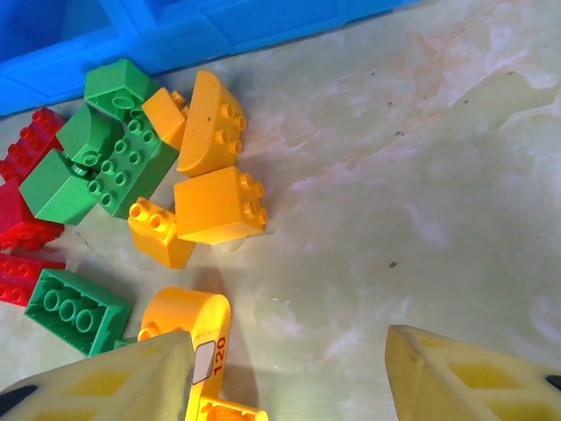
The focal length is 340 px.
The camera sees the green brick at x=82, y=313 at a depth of 20.6 centimetres.
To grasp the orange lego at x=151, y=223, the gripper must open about 4.2 centimetres.
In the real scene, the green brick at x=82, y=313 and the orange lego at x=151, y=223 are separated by 7.6 centimetres, point to point.
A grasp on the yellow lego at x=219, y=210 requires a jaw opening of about 5.0 centimetres.
